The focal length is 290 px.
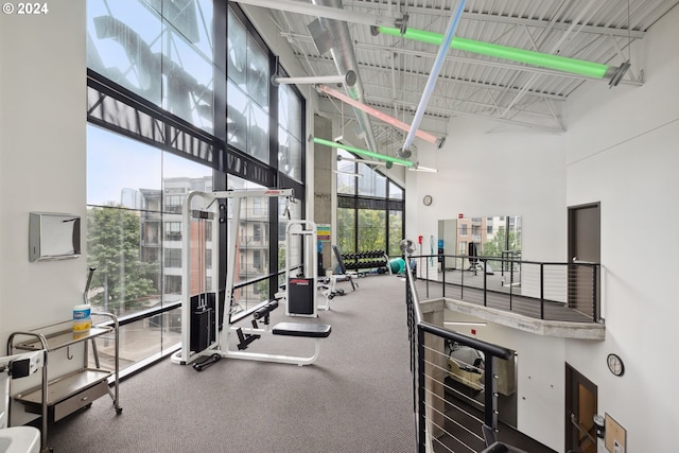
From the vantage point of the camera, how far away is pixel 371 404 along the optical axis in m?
2.66

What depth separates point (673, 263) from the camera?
350 cm

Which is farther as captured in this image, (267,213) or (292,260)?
(292,260)

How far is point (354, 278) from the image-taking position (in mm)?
10562

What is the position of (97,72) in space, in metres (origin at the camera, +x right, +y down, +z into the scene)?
(-2.45, -1.55, 2.89)

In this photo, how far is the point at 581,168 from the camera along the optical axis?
218 inches

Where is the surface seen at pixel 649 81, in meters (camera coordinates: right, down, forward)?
(4.24, -1.99, 3.92)

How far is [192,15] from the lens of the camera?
14.5 ft

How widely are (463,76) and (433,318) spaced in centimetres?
555

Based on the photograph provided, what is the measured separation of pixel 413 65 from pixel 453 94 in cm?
147

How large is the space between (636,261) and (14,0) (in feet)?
23.9

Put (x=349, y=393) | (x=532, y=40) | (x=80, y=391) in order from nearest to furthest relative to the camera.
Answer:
1. (x=80, y=391)
2. (x=349, y=393)
3. (x=532, y=40)

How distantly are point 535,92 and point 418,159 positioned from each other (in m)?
4.24

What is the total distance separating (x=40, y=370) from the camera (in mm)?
2227

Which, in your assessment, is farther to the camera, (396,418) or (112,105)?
(112,105)

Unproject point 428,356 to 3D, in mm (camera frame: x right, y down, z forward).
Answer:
(1369, 2016, 4426)

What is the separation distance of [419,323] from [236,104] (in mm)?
5425

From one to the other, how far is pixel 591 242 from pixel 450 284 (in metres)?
3.45

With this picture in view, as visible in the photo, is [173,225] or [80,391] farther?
[173,225]

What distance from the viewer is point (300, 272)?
9.16 meters

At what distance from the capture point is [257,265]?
6.46 meters

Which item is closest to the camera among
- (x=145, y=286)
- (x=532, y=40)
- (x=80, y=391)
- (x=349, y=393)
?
(x=80, y=391)

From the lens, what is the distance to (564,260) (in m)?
6.13
